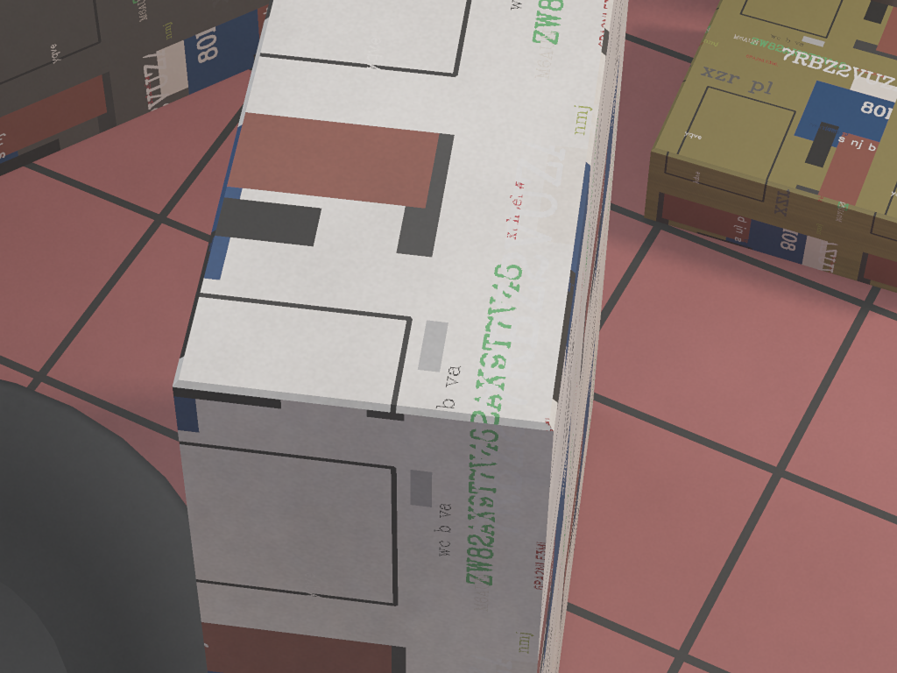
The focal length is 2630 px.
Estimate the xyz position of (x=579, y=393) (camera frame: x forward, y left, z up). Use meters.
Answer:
(0.499, -0.025, -0.011)

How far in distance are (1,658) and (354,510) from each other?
0.711ft

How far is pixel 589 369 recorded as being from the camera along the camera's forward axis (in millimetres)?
557

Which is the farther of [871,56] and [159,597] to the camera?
[871,56]

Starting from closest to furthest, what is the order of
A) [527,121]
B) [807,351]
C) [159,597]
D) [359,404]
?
[359,404] → [527,121] → [159,597] → [807,351]

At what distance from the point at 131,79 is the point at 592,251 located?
0.792 feet

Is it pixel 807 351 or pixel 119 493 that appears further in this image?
pixel 807 351

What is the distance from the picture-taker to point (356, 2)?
1.401 feet

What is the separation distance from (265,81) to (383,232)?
36 millimetres

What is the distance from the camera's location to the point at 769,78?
672 millimetres

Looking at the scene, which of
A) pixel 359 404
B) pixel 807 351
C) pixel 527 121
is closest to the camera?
pixel 359 404

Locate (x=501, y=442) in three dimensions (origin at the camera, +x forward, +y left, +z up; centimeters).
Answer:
(38.0, -0.8, -1.5)

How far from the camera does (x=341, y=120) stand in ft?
1.349

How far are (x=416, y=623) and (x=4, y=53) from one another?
0.280 meters

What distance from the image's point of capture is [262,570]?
416 mm

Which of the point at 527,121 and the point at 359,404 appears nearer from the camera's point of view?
the point at 359,404

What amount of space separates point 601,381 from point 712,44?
0.320ft

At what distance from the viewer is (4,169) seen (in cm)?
68.4

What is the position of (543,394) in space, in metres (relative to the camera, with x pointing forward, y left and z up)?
(0.379, -0.014, -0.008)

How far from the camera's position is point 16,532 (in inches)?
23.92

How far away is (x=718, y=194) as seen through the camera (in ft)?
2.168

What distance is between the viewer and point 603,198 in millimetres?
510

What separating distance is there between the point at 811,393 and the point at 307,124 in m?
0.264
